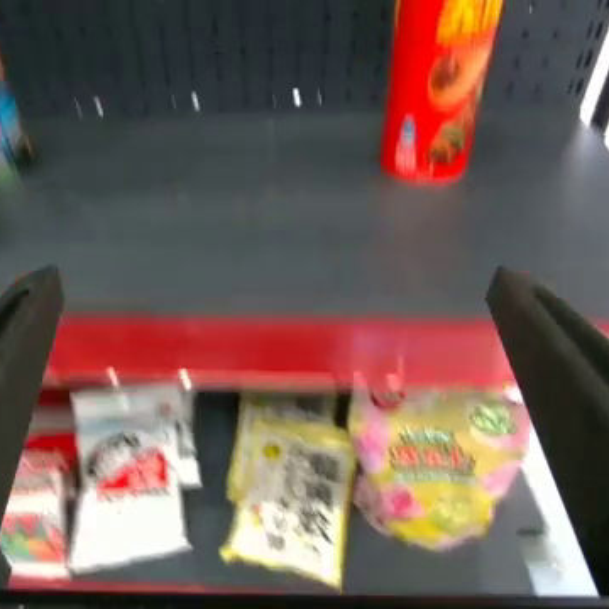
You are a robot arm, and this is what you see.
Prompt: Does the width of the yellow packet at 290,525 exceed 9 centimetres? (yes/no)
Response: Yes.

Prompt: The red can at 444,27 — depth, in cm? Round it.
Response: 35 centimetres.

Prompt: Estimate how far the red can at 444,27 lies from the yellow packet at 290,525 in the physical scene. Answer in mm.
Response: 530 millimetres.

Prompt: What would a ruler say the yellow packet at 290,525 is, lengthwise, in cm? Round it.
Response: 19 centimetres.

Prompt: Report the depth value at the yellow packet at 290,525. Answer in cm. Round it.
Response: 65 centimetres.

